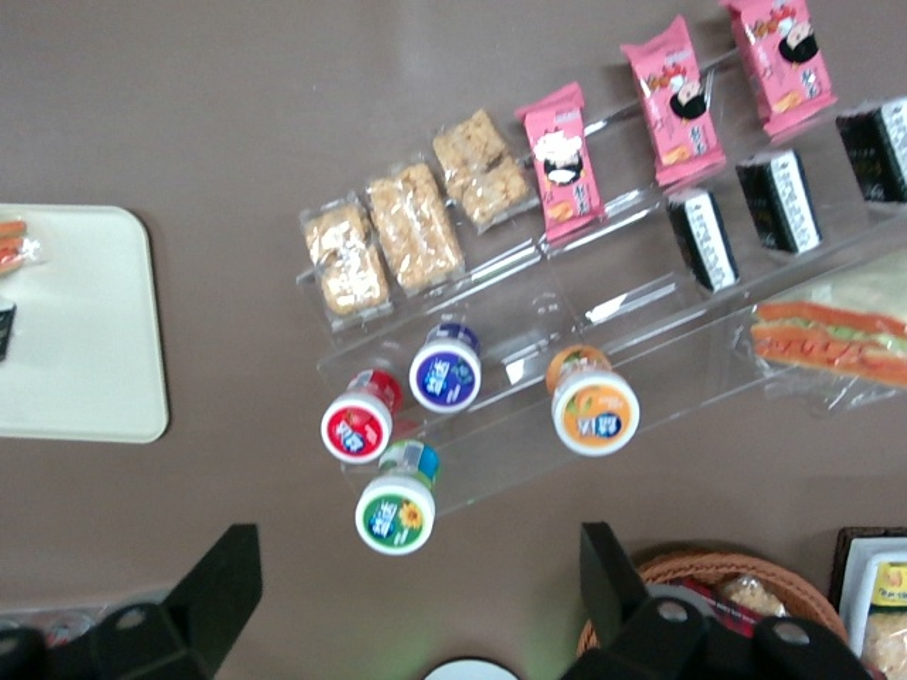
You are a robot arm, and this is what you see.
To bring the tool in line with the lid at (394, 510), nudge it left.
From where the picture was taken, the lid at (394, 510) is about 38cm away.
